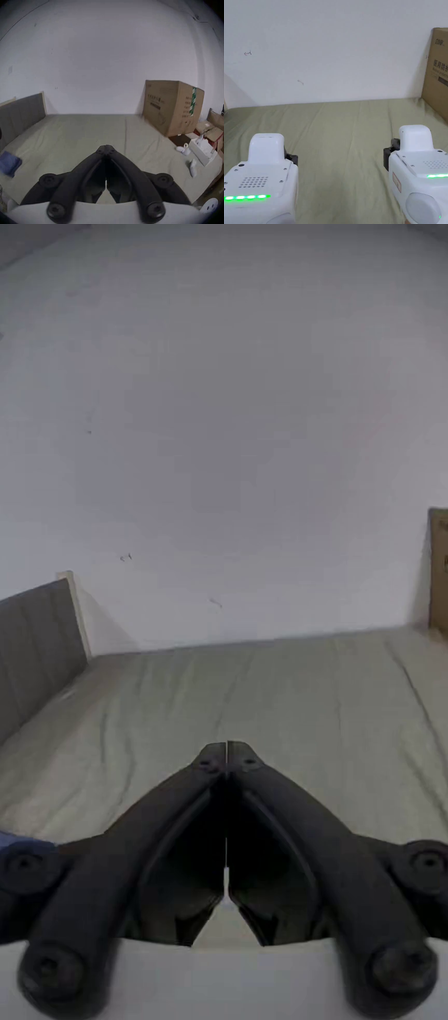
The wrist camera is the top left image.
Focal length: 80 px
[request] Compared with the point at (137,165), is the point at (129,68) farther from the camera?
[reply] Yep.
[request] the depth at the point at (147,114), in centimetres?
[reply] Roughly 104.4cm.
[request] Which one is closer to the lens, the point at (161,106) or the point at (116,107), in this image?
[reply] That would be the point at (161,106).
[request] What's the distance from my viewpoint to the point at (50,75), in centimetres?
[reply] It's about 88.8cm away.
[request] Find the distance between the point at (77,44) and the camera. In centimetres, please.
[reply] Somewhere near 78.7cm.
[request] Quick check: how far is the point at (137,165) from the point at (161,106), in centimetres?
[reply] My estimate is 60.9cm.
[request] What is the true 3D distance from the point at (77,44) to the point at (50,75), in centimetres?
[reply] It's about 57.7cm.
